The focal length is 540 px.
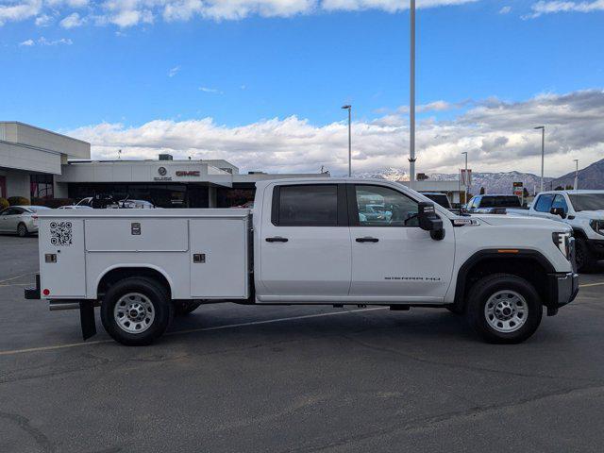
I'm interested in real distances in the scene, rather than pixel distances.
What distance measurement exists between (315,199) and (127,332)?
280 cm

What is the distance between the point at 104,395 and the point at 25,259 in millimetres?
13950

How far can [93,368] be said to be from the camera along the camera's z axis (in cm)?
586

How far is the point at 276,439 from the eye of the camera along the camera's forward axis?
4.05 meters

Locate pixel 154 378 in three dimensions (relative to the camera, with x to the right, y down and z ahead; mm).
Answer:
(-1492, 1540, 5496)

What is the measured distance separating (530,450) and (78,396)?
12.6 ft

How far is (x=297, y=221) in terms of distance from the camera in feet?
21.7

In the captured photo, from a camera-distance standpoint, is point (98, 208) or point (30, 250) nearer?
point (98, 208)

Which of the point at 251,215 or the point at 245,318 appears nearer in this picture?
the point at 251,215

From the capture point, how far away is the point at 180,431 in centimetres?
422

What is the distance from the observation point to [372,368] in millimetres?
5711

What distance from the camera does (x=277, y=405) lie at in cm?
472

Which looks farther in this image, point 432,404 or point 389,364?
point 389,364

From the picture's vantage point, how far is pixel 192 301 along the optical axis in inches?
275

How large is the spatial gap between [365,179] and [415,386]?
8.61 feet

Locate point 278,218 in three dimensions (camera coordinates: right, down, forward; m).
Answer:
(-0.28, -0.10, 6.61)

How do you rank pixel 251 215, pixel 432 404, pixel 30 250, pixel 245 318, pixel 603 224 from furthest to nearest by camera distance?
pixel 30 250
pixel 603 224
pixel 245 318
pixel 251 215
pixel 432 404

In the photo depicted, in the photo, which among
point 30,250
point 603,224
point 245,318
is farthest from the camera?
point 30,250

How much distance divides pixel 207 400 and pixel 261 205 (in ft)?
8.49

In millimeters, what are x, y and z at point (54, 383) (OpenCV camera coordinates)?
(-2447, 1552, 5375)

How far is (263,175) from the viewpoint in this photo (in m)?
56.6

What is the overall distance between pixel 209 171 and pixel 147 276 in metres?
48.7

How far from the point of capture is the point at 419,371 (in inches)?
220
